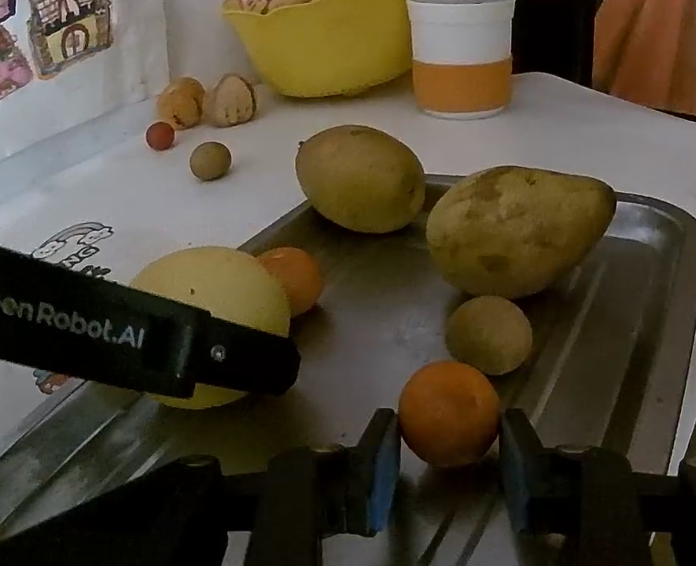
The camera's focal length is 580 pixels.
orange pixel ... (449,412)
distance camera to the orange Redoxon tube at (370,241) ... not in frame
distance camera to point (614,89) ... 27.5 inches
